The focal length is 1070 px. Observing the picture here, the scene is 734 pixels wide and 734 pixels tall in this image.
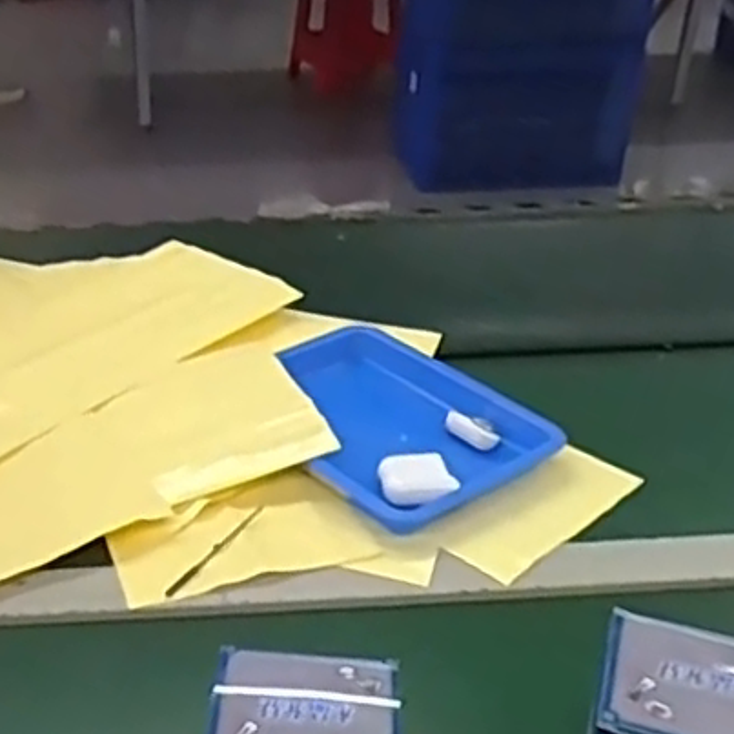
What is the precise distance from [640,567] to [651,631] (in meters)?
0.210

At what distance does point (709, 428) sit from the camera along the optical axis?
964 mm

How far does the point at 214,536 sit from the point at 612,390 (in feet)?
1.422

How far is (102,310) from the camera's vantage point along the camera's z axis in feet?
2.965

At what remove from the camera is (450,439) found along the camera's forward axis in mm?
820

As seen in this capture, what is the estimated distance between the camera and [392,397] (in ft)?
2.775

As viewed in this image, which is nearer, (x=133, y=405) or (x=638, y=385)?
(x=133, y=405)

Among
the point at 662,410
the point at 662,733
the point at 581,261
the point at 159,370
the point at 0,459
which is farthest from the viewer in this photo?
the point at 581,261

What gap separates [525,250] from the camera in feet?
3.721

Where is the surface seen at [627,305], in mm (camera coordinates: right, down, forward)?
(240, -57, 1062)

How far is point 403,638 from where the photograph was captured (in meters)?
0.666

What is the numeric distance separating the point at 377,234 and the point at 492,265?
4.71 inches

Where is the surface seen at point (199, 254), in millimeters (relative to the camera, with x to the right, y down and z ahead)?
(-163, -108, 1020)

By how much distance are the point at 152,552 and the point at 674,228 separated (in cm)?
75.5

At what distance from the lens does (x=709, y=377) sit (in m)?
0.989

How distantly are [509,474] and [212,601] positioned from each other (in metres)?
0.235

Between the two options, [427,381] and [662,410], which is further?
[662,410]

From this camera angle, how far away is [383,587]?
0.666 metres

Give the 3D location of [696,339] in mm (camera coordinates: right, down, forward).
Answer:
(287, -22, 1011)

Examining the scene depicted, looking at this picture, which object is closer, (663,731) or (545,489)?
(663,731)

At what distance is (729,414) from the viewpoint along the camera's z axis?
3.183 feet

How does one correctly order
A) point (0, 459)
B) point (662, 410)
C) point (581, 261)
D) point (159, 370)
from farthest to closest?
1. point (581, 261)
2. point (662, 410)
3. point (159, 370)
4. point (0, 459)

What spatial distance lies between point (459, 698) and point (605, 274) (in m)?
0.557
